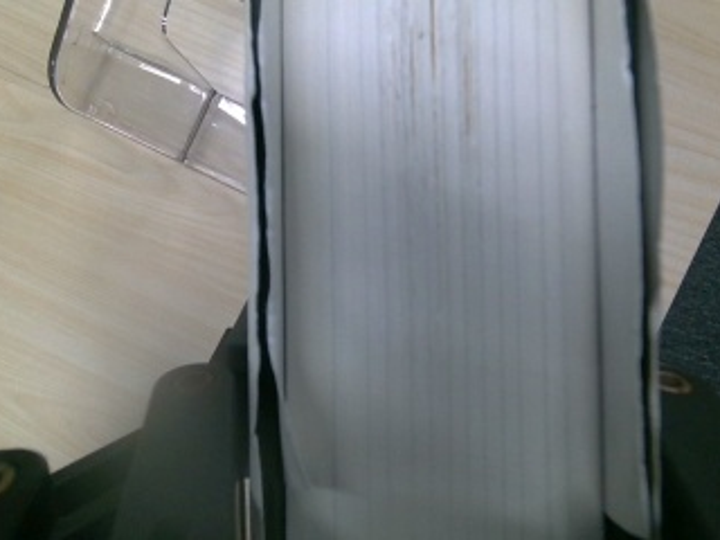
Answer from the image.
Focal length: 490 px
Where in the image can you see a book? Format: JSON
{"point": [442, 271]}
